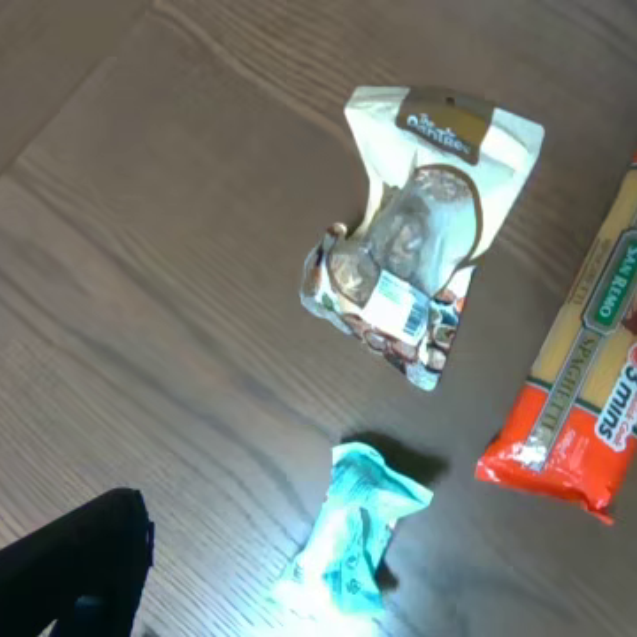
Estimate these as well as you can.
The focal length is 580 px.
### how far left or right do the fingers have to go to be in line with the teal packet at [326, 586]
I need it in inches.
2.0 inches to the left

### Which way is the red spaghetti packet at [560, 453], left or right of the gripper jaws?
Right

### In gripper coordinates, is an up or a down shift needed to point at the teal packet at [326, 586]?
Down

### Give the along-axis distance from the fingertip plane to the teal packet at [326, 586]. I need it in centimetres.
18.8 centimetres

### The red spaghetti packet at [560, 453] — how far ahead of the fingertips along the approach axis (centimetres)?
23.6 centimetres

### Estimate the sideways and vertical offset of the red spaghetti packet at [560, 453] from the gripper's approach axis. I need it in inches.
4.1 inches to the right, 7.0 inches down

